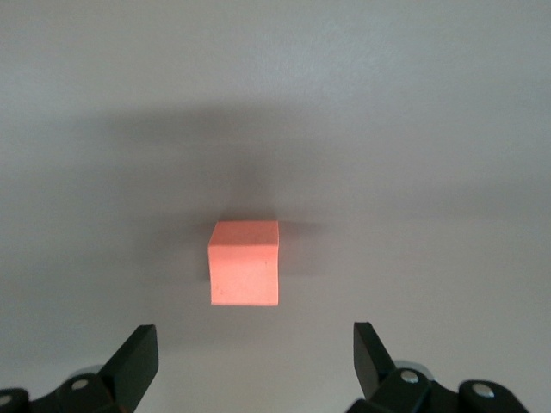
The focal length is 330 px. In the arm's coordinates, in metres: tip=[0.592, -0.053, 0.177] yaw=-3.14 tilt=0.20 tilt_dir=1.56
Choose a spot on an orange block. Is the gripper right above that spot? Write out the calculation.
Orange block: at (244, 247)
Where the gripper would land: (265, 211)
Gap right in the picture ~ -0.017 m
Gap up in the picture ~ -0.011 m
Picture right, in the arm's axes = (cos(yaw), sin(yaw)) = (cos(-3.14), sin(-3.14)) = (-1.000, -0.002)
Picture up, in the arm's axes = (-sin(yaw), cos(yaw)) = (0.002, -1.000)
Move = gap right * picture right + gap up * picture up = -0.017 * (-1.000, -0.002) + (-0.011) * (0.002, -1.000) = (0.017, 0.011) m
Target = tip + move = (0.592, -0.053) + (0.017, 0.011) = (0.609, -0.042) m
Length of the move = sqrt(0.017**2 + 0.011**2) = 0.02025 m
Lined up (within 0.02 m)? 0.02025 >= 0.02, so no
